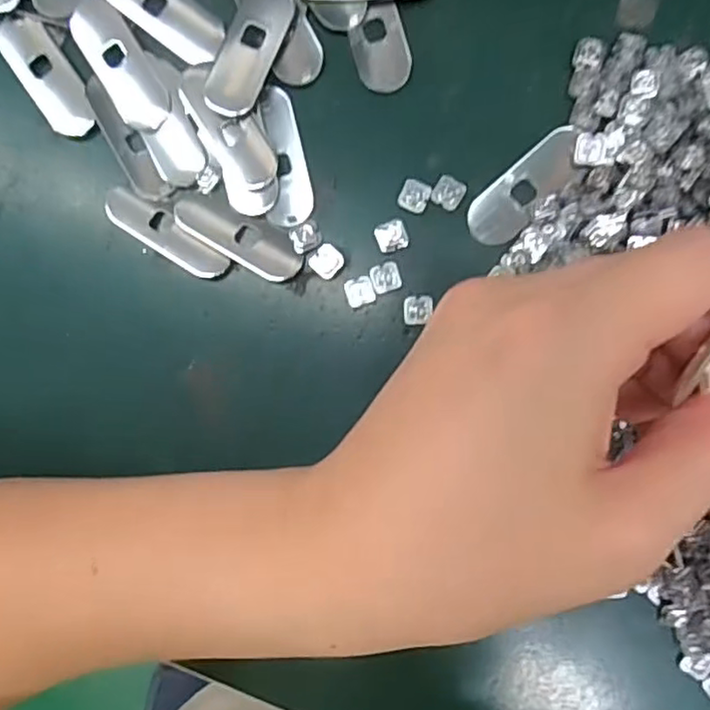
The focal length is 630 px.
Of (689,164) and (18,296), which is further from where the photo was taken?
(18,296)

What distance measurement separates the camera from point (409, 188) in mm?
228

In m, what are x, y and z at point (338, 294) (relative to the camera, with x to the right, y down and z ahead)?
(-0.006, -0.022, 0.231)

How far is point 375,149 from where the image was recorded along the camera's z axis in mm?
231

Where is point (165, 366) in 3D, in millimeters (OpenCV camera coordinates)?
(-71, 4, 234)

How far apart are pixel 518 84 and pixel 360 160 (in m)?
0.06

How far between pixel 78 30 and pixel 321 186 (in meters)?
0.10

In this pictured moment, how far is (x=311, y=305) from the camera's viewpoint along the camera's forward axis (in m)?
0.23

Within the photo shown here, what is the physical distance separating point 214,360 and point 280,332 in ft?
0.09

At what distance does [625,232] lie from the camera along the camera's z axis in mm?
220

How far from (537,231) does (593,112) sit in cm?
4.4

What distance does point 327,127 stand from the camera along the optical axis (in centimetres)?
23.1

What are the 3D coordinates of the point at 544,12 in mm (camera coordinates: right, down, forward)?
(66, -118, 225)

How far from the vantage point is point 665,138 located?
0.719 ft

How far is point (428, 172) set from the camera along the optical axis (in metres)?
0.23

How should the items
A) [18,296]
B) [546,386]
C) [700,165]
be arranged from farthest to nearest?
[18,296]
[700,165]
[546,386]

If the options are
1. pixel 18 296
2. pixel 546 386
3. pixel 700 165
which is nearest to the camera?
pixel 546 386

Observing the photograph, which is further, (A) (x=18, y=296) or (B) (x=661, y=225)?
(A) (x=18, y=296)

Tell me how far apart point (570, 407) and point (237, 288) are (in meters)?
0.14

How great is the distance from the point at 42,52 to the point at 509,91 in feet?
0.56

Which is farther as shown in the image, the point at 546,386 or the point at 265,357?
the point at 265,357

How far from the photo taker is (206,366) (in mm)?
234

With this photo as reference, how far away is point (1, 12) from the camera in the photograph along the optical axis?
234 mm
